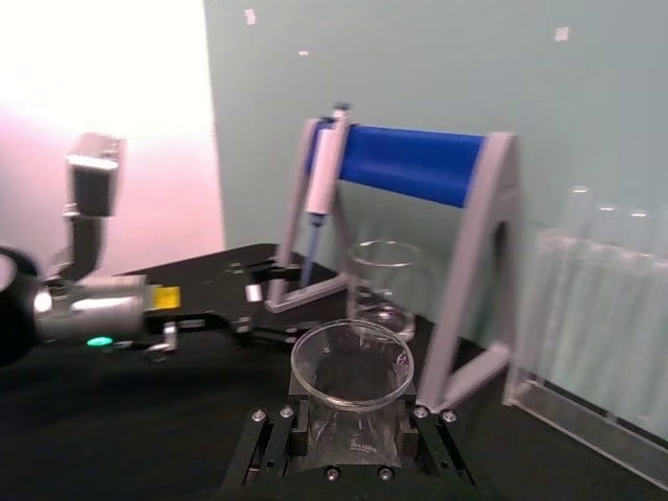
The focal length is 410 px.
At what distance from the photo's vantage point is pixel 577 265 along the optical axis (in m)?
0.400

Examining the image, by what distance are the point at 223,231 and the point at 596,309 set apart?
0.921m

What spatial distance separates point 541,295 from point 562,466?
0.148 m

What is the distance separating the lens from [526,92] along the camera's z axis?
1.364ft

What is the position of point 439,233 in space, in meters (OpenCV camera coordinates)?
(0.144, -0.023, 0.545)

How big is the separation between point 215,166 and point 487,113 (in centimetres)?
77.0

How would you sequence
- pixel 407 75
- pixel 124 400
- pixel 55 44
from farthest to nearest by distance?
pixel 55 44, pixel 407 75, pixel 124 400

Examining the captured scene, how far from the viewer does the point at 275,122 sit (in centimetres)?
80.1

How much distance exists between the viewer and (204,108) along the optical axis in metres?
0.993

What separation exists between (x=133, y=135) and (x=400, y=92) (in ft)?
2.172

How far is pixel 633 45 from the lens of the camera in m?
0.339

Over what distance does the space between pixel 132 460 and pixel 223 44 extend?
0.837m

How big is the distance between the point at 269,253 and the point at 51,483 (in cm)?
54.2

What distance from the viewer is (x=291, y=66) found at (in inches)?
28.30

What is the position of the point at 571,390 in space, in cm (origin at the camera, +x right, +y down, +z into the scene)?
(25.9, 15.2, 44.0)

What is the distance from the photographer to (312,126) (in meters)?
0.532

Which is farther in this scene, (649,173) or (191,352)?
(191,352)

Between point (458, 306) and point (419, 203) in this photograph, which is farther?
point (419, 203)

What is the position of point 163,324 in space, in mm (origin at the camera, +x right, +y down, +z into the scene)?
(-142, 62, 345)

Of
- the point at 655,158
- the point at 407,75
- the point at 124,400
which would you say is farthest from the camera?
the point at 407,75

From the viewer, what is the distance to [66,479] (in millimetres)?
335

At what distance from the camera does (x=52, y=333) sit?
0.318 m

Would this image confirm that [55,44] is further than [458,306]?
Yes
